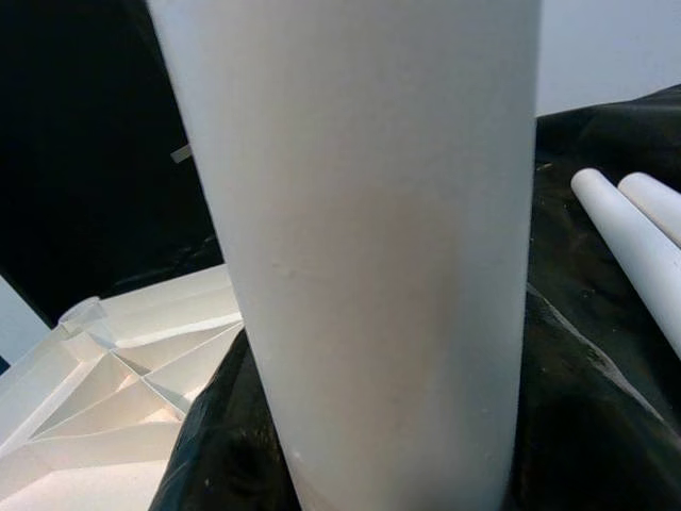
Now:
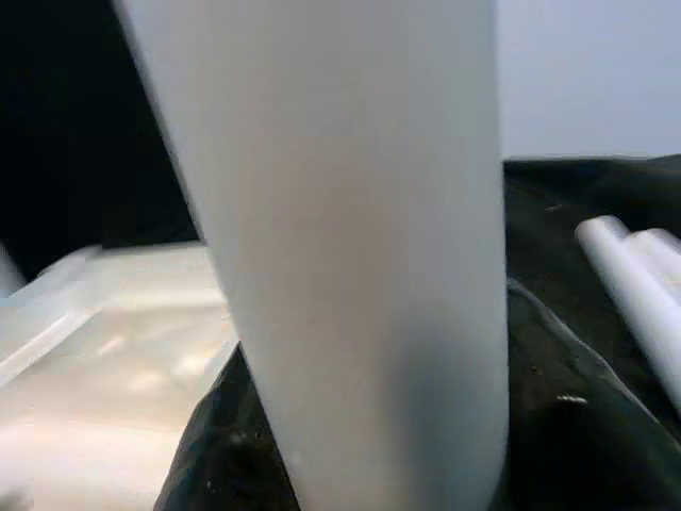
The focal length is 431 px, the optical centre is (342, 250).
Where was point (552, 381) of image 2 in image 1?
on the gripper
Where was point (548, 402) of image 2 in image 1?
on the gripper
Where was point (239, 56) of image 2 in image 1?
out of view
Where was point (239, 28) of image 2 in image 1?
out of view
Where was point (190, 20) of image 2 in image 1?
out of view
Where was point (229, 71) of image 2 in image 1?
out of view
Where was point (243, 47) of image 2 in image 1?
out of view
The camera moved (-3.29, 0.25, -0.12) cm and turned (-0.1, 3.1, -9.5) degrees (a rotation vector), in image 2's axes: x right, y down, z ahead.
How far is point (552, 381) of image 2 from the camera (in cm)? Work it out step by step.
In image 1: it moves with the camera, so can't triangulate
Estimated depth: about 5.6 cm
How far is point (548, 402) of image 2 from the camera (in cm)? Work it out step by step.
In image 1: it moves with the camera, so can't triangulate
Estimated depth: about 5.5 cm
